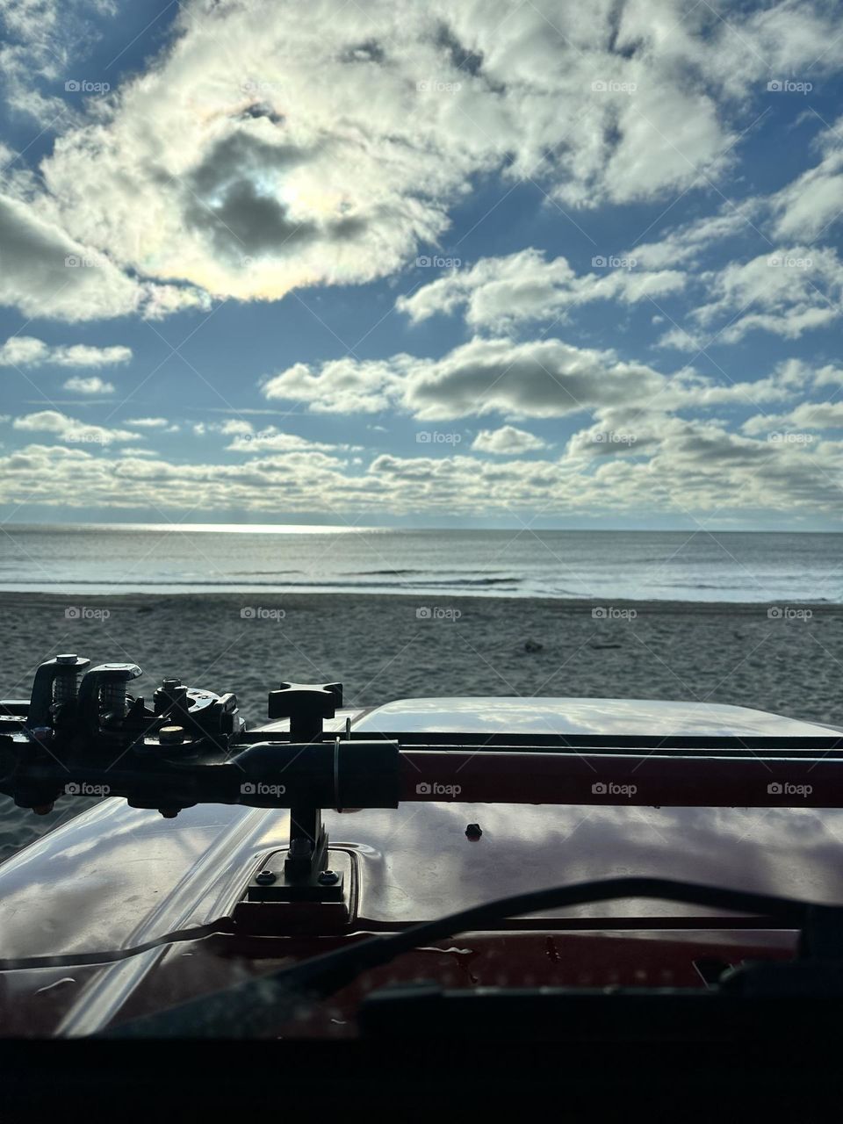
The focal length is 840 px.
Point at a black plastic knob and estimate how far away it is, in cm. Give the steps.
Location: (305, 707)
Endpoints: (269, 715), (342, 699)
Apparent span = sqrt((342 - 269)^2 + (715 - 699)^2) = 75 px
Real span ≈ 6.2 cm
Distance = focal length * real span / apparent span = 840 * 6.2 / 75 = 69.4 cm
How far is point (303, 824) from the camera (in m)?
0.683
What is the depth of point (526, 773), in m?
0.672
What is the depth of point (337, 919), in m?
0.632
